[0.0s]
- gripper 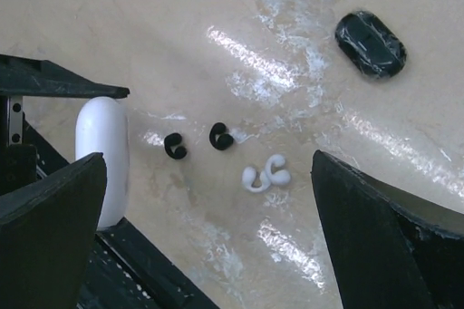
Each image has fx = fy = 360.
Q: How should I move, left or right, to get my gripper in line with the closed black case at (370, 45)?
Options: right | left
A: right
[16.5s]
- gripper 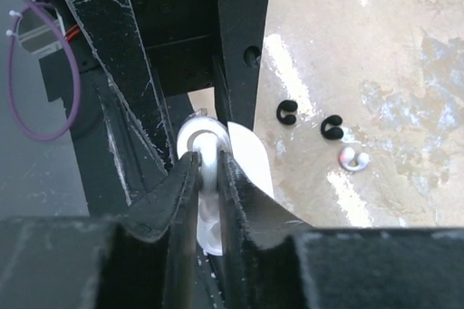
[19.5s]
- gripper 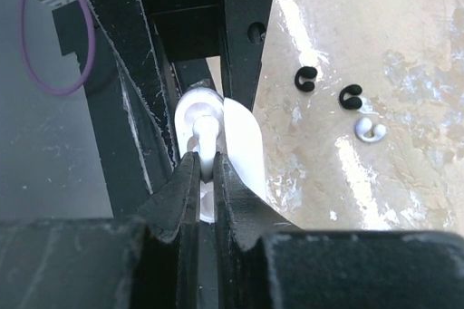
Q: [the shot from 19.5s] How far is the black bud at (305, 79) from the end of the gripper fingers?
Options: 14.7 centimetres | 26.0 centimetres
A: 26.0 centimetres
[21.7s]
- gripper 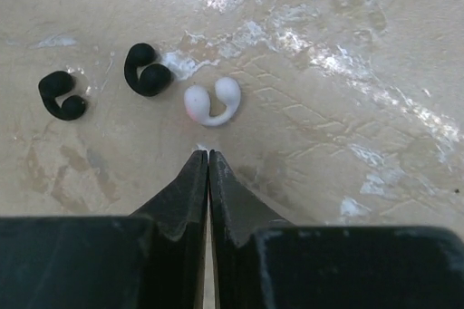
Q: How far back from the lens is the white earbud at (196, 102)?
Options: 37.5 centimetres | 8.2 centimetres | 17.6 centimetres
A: 17.6 centimetres
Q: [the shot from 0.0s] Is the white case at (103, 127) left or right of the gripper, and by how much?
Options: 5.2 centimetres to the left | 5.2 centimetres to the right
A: 5.2 centimetres to the left
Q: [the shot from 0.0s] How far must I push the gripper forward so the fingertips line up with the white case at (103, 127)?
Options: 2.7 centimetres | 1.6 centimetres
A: 2.7 centimetres
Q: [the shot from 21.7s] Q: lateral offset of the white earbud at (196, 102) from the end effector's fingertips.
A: 0.6 centimetres to the left.
